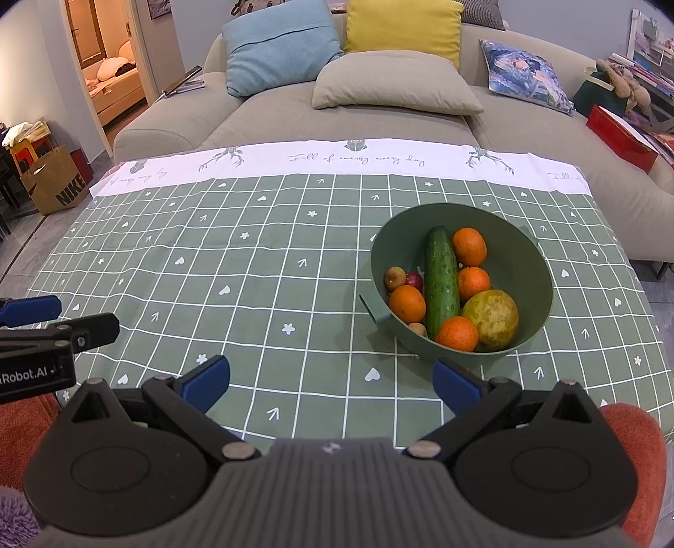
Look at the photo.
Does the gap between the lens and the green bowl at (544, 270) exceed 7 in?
yes
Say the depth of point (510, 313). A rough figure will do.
11 in
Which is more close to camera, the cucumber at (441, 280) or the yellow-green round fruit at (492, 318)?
the yellow-green round fruit
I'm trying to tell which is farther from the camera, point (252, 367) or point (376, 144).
point (376, 144)
